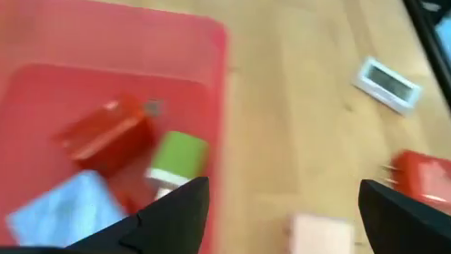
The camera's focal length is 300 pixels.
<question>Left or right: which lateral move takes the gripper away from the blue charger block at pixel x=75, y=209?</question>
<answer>right</answer>
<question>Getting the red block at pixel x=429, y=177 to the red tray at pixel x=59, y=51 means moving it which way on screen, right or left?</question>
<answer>left</answer>
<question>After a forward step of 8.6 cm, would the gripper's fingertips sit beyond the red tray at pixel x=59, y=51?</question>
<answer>no</answer>
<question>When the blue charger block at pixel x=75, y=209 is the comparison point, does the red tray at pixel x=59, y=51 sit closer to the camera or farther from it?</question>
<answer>farther</answer>
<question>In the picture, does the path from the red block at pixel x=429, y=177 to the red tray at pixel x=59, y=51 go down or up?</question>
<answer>up</answer>
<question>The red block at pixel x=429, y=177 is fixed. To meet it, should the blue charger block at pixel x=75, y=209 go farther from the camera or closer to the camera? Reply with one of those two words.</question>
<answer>farther</answer>
